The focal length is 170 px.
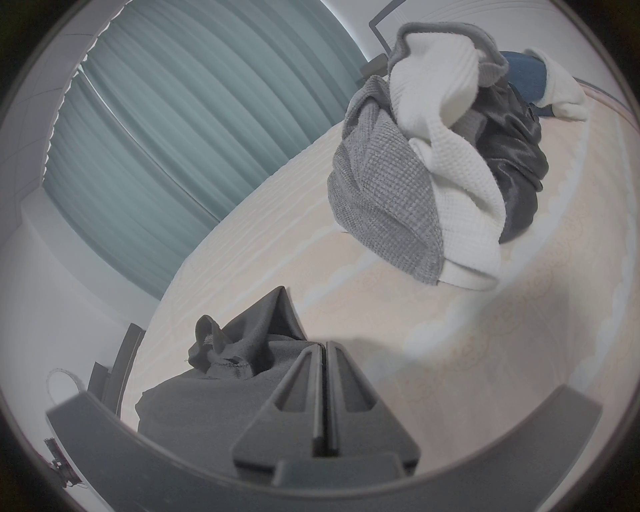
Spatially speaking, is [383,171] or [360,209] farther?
[360,209]

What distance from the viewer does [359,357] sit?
95 mm

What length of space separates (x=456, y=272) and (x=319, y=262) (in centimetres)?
12.0

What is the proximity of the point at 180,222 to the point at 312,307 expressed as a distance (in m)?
1.68

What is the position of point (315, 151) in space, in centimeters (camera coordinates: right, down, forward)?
(-1.6, -40.0, 59.9)

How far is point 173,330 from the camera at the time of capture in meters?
0.34

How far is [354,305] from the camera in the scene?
0.12 metres

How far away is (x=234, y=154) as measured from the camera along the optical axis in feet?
3.52

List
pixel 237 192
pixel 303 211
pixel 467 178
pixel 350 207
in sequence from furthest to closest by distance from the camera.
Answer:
pixel 237 192, pixel 303 211, pixel 350 207, pixel 467 178

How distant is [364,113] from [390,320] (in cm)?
16.2

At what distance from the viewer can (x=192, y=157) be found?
39.58 inches

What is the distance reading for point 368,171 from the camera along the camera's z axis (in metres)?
0.10

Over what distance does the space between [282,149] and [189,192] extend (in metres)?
0.82

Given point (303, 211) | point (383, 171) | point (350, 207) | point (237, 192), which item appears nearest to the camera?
point (383, 171)

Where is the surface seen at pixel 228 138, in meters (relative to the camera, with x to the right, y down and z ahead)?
(-0.648, -0.841, 1.000)

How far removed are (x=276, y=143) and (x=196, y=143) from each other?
61.2 cm

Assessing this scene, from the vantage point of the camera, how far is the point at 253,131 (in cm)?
101.2

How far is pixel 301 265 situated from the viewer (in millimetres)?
189

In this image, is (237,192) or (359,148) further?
(237,192)

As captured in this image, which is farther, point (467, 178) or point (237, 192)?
point (237, 192)

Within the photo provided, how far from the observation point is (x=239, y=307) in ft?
0.69

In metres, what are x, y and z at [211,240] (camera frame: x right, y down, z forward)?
(-0.536, -0.079, 0.775)

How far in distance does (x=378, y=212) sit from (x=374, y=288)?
0.05m
